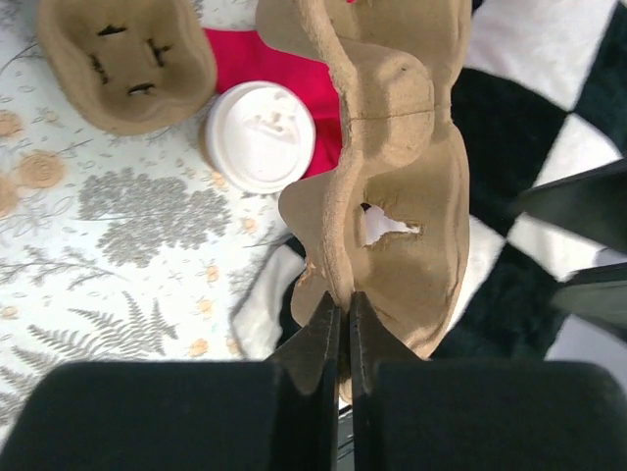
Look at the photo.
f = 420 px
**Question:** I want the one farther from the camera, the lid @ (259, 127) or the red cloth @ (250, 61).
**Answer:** the red cloth

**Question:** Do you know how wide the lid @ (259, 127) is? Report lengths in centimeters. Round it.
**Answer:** 9 cm

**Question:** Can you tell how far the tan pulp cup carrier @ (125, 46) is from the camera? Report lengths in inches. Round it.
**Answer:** 13 in

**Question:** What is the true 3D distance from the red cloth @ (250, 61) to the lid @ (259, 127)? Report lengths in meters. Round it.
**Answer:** 0.11 m

